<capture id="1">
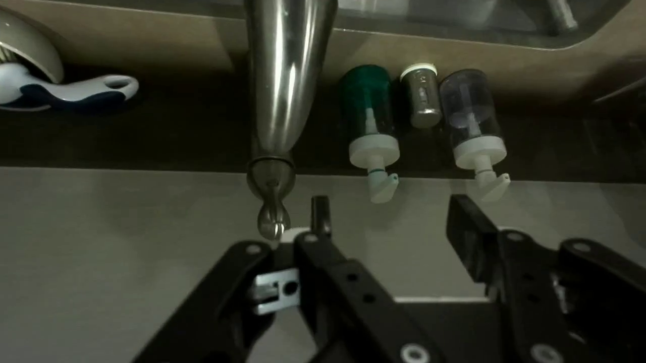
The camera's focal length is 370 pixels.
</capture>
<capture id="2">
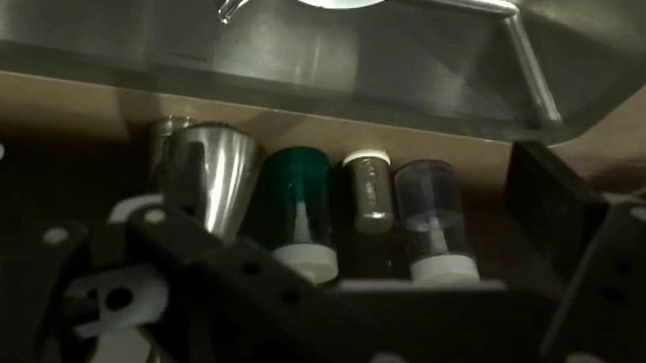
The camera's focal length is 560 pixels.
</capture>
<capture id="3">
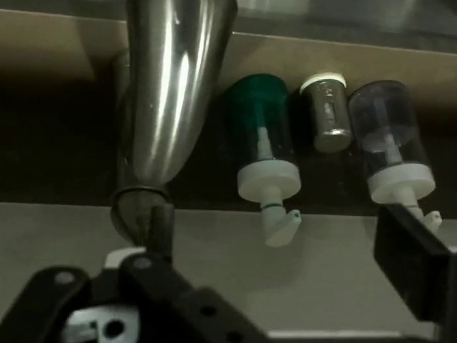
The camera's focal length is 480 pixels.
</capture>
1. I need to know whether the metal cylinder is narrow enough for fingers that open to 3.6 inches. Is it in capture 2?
yes
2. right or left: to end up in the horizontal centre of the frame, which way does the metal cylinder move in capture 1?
left
